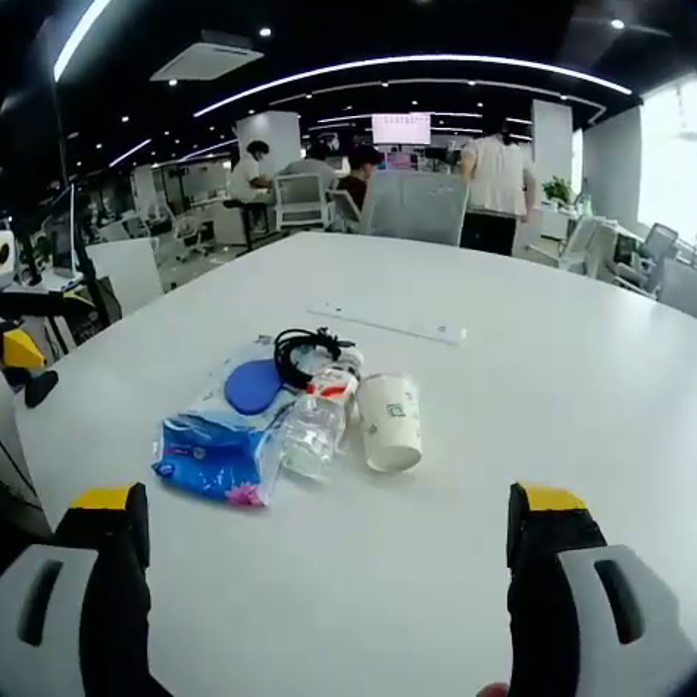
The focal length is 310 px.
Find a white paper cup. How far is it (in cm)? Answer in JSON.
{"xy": [387, 399], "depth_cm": 29.8}
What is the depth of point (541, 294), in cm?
62.0
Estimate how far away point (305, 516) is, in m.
0.263
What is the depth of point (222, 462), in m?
0.298
